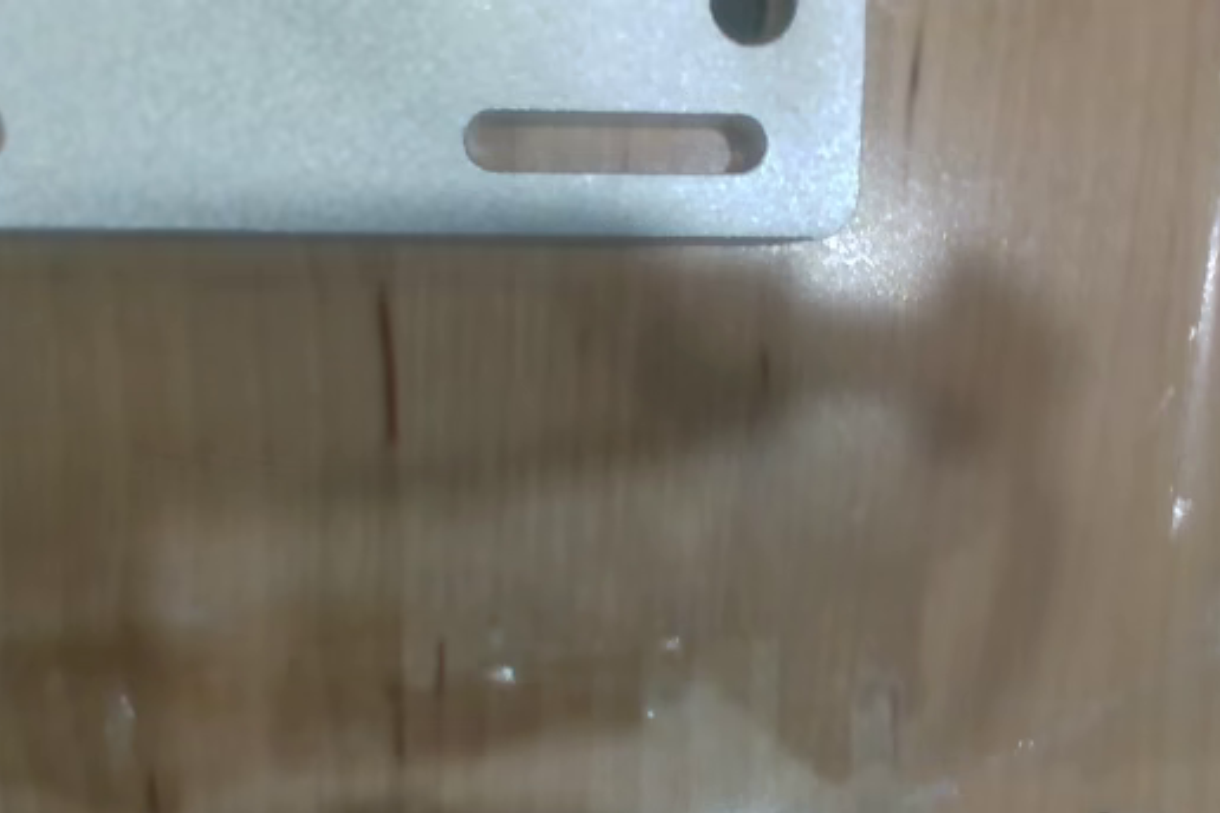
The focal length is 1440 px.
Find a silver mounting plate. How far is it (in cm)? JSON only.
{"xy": [161, 116], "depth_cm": 15.0}
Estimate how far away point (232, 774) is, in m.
0.17
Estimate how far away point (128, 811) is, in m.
0.17
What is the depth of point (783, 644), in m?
0.17
